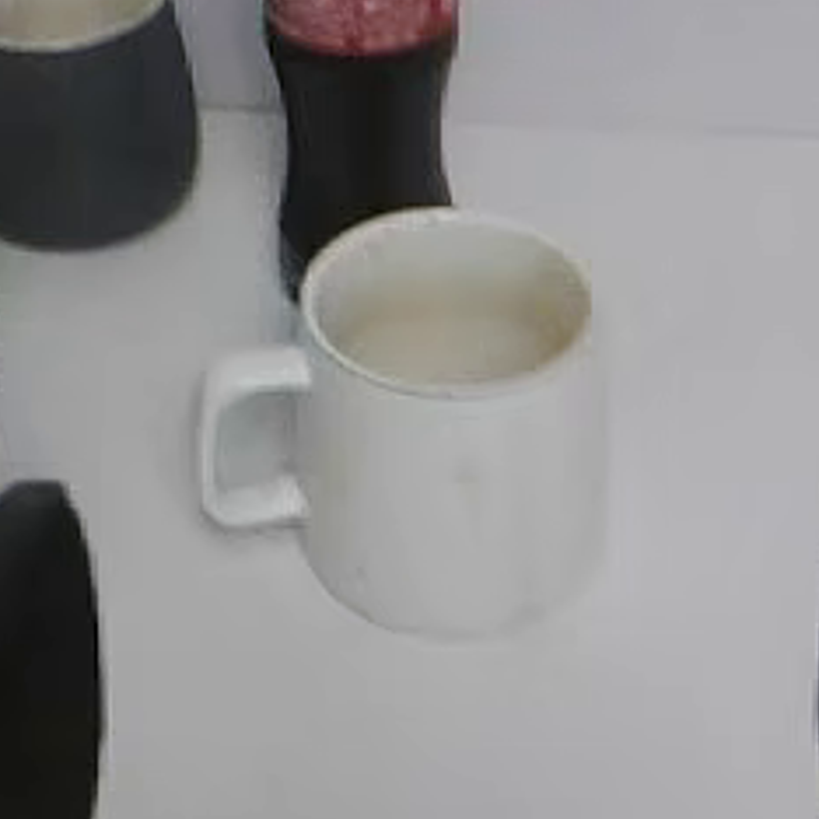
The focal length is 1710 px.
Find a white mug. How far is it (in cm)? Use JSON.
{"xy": [414, 404], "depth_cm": 42.8}
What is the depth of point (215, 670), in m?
0.461
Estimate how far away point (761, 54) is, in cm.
66.2
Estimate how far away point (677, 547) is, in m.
0.499
